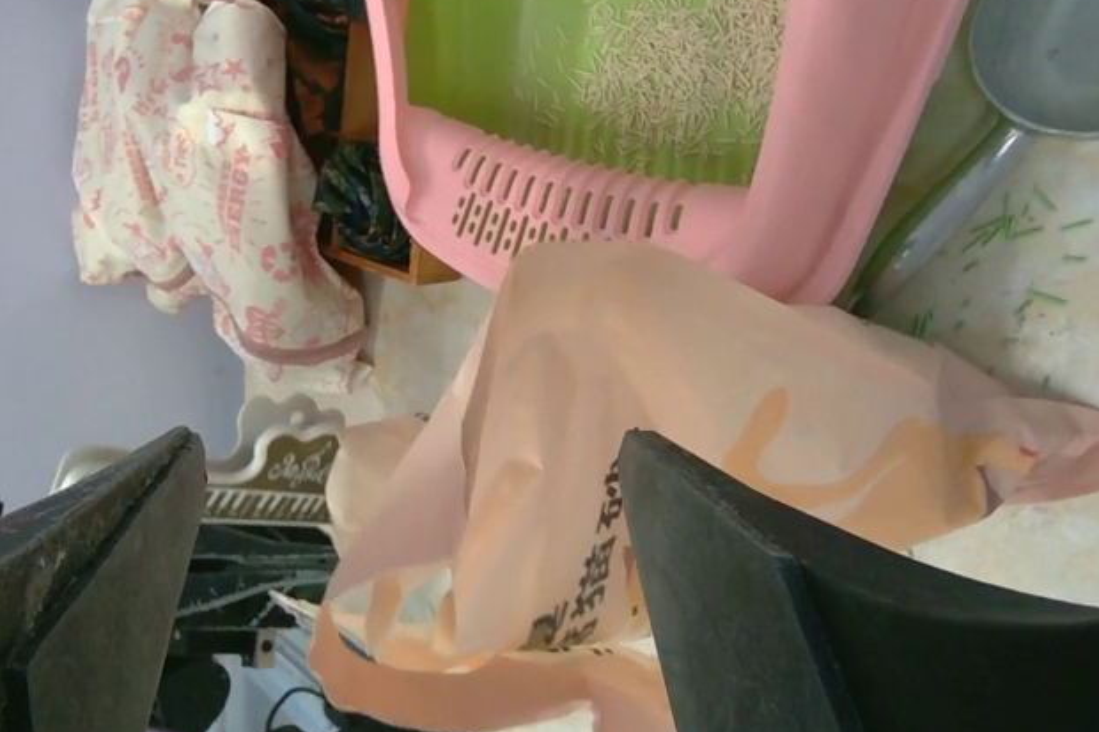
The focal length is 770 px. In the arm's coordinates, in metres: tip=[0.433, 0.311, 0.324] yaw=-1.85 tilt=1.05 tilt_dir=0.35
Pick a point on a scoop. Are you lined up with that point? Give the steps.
Scoop: pixel (1082, 13)
Going straight down, the gripper lands at: (511, 418)
Gap right in the picture ≈ 0.069 m
Gap up in the picture ≈ 0.128 m
Picture right, in the arm's axes = (cos(yaw), sin(yaw)) = (cos(-1.85), sin(-1.85)) = (-0.276, -0.961)
Picture up, in the arm's axes = (-sin(yaw), cos(yaw)) = (0.961, -0.276)
Move = gap right · picture right + gap up · picture up = 0.069 · (-0.276, -0.961) + 0.128 · (0.961, -0.276) = (0.104, -0.102) m
Target = tip + move = (0.433, 0.311) + (0.104, -0.102) = (0.537, 0.209) m
Length of the move = √(0.104² + (-0.102)²) = 0.146 m
Lined up (within 0.02 m)? 0.146 ≥ 0.02, so no
